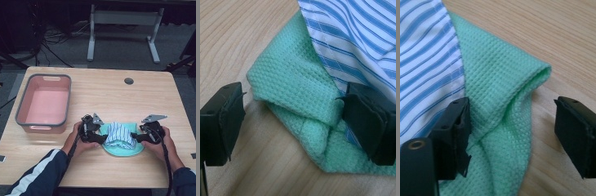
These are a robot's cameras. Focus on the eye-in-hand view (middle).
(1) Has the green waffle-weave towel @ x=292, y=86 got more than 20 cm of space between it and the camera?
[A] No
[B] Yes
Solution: A
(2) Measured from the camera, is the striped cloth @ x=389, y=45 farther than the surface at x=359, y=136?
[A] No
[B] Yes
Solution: B
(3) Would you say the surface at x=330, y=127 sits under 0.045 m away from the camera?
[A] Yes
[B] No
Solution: B
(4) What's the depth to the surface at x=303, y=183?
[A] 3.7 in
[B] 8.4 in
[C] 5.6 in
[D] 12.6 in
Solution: A
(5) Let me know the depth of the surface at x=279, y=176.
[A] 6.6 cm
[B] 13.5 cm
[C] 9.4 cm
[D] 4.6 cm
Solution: C
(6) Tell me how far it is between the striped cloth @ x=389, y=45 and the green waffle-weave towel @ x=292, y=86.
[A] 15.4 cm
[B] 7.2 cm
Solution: B
